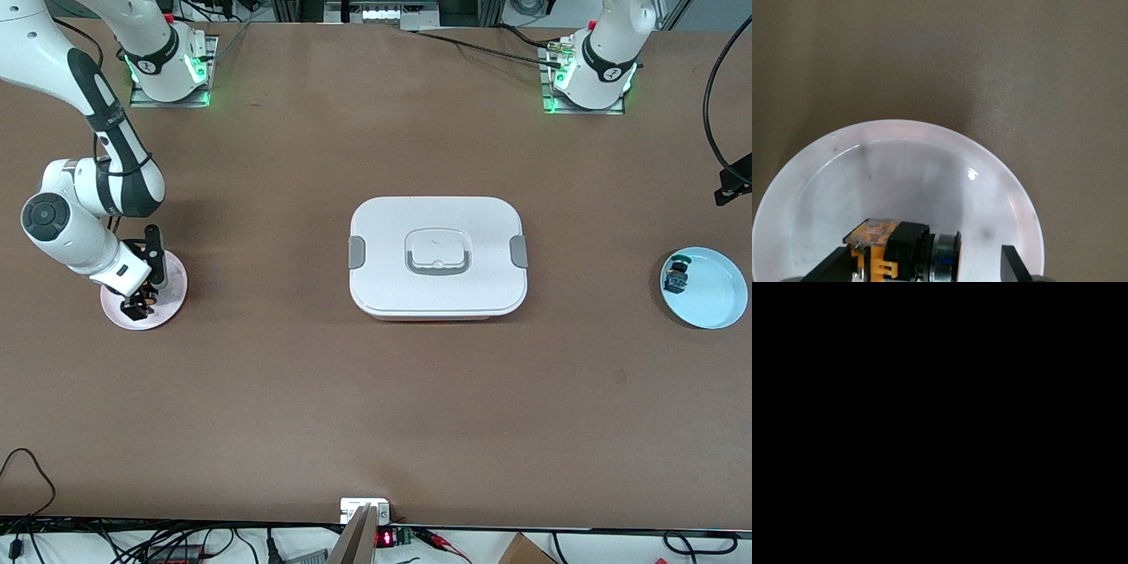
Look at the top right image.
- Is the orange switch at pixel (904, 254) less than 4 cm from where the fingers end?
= Yes.
